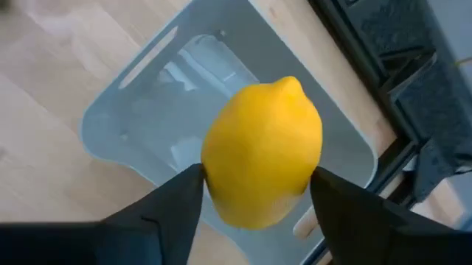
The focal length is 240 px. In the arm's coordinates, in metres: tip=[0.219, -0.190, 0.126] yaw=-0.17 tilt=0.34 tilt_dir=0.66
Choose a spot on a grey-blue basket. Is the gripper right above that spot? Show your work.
Grey-blue basket: at (169, 110)
Going straight down, the gripper lands at: (260, 174)
Offset right in the image ≈ -0.044 m
Offset up in the image ≈ 0.027 m
Image right, in the arm's axes = (cos(yaw), sin(yaw)) = (cos(-0.17), sin(-0.17)) = (0.986, -0.169)
Image up, in the arm's axes = (-sin(yaw), cos(yaw)) = (0.169, 0.986)
Move = offset right × image right + offset up × image up = -0.044 × (0.986, -0.169) + 0.027 × (0.169, 0.986) = (-0.039, 0.034) m
Target = tip + move = (0.219, -0.190) + (-0.039, 0.034) = (0.180, -0.156) m
Distance to move = √((-0.039)² + 0.034²) = 0.052 m
Lined up (within 0.02 m)? 0.052 ≥ 0.02, so no
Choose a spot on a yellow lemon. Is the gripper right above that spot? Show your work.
Yellow lemon: at (262, 150)
Going straight down, the gripper lands at: (260, 174)
Offset right in the image ≈ -0.005 m
Offset up in the image ≈ 0.014 m
Image right, in the arm's axes = (cos(yaw), sin(yaw)) = (cos(-0.17), sin(-0.17)) = (0.986, -0.169)
Image up, in the arm's axes = (-sin(yaw), cos(yaw)) = (0.169, 0.986)
Move = offset right × image right + offset up × image up = -0.005 × (0.986, -0.169) + 0.014 × (0.169, 0.986) = (-0.003, 0.015) m
Target = tip + move = (0.219, -0.190) + (-0.003, 0.015) = (0.216, -0.175) m
Distance to move = √((-0.003)² + 0.015²) = 0.015 m
Lined up (within 0.02 m)? 0.015 < 0.02, so yes
